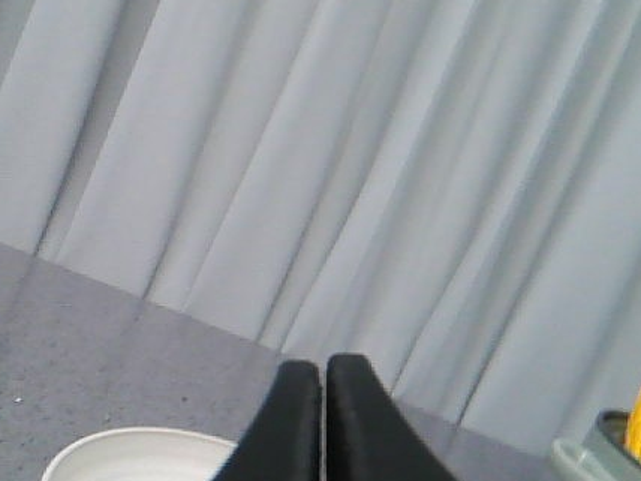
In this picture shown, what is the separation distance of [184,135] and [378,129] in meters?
0.20

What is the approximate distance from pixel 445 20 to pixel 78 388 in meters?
0.50

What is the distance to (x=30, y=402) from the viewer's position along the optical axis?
471 mm

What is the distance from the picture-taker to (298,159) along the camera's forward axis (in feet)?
2.53

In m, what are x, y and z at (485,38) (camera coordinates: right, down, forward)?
(0.174, -0.212, 0.774)

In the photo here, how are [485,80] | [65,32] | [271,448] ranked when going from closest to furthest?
[271,448] → [65,32] → [485,80]

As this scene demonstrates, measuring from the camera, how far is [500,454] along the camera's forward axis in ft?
2.58

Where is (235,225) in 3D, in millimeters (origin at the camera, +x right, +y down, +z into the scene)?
(-89, -16, 777)

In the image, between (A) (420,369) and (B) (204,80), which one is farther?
(A) (420,369)

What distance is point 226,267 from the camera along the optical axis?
787 millimetres

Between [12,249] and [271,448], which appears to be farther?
[12,249]

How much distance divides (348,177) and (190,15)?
0.23 meters

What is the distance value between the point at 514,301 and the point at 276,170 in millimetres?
301

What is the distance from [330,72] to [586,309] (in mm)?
376

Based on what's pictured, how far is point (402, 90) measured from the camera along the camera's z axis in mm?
770

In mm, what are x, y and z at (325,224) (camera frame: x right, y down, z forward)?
(6, -18, 800)

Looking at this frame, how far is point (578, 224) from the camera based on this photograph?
804 millimetres

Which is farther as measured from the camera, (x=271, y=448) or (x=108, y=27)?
(x=108, y=27)

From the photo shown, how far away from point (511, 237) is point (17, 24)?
55.9 centimetres

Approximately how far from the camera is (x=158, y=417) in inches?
20.69

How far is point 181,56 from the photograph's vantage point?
2.438 ft

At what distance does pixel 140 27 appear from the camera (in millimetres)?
749

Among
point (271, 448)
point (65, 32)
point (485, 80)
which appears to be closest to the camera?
point (271, 448)
